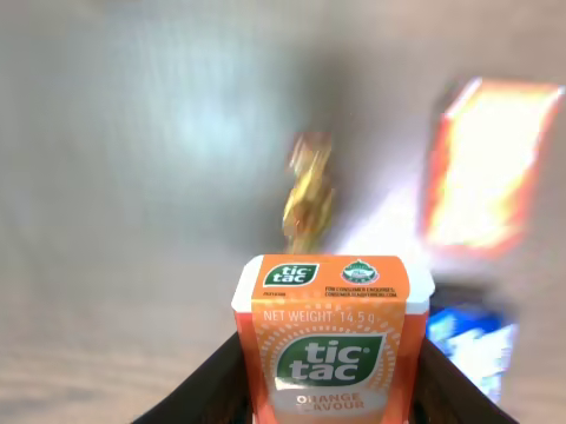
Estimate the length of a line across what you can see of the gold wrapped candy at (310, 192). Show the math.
Actual size ≈ 1.9 cm
Opposite edges: (289, 190), (333, 196)
Apparent size = √((333 - 289)² + (196 - 190)²) = 44 px
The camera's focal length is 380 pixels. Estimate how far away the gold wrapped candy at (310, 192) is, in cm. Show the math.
Distance from the camera = focal length · actual size / apparent size = 380 · 1.9 / 44 = 16.4 cm
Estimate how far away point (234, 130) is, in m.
0.152
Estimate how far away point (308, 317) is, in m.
0.068
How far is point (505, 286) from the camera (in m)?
0.176
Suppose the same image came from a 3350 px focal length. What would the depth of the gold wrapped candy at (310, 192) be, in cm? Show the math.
Distance from the camera = focal length · actual size / apparent size = 3350 · 1.9 / 44 = 144.7 cm
